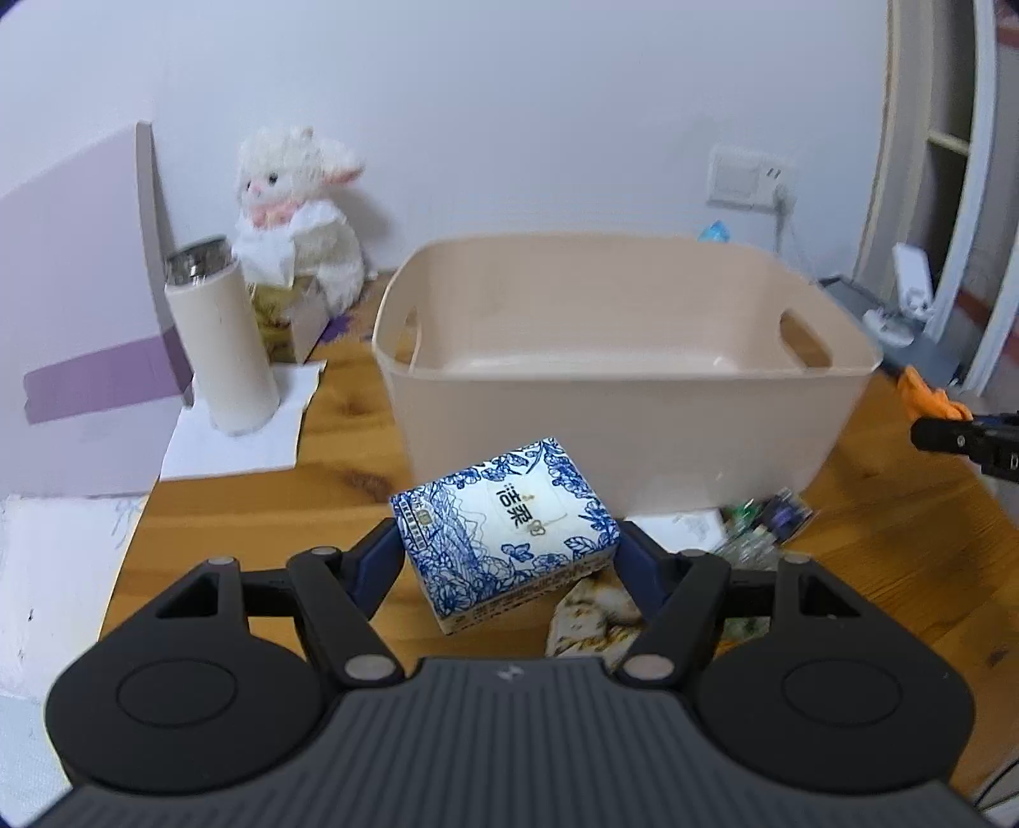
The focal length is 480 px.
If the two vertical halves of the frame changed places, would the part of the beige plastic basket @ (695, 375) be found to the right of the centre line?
no
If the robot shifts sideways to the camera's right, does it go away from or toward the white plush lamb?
away from
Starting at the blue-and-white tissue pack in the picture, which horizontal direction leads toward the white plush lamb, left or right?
left
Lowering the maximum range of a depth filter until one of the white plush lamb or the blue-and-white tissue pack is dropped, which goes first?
the white plush lamb
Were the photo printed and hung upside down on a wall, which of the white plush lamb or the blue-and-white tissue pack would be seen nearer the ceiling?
the blue-and-white tissue pack
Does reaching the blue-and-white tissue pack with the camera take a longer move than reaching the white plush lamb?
no
